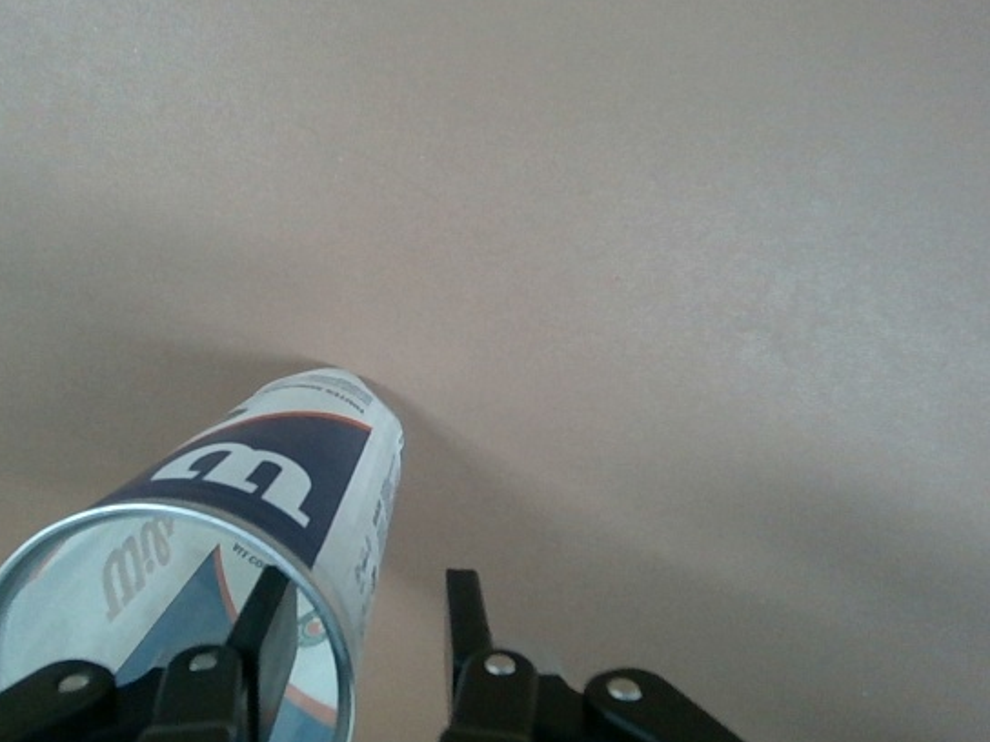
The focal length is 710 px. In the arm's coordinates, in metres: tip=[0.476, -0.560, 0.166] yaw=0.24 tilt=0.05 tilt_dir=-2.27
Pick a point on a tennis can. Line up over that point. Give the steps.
Tennis can: pixel (262, 491)
Going straight down, the gripper lands at: (369, 636)
Gap right in the image ≈ -0.021 m
Gap up in the image ≈ 0.037 m
Image right, in the arm's axes = (cos(yaw), sin(yaw)) = (cos(0.24), sin(0.24)) = (0.971, 0.238)
Image up, in the arm's axes = (-sin(yaw), cos(yaw)) = (-0.238, 0.971)
Move = gap right × image right + gap up × image up = -0.021 × (0.971, 0.238) + 0.037 × (-0.238, 0.971) = (-0.029, 0.031) m
New position = tip + move = (0.476, -0.560) + (-0.029, 0.031) = (0.447, -0.529) m
Distance to move = √((-0.029)² + 0.031²) = 0.042 m
Lined up already (within 0.02 m)? 0.042 ≥ 0.02, so no
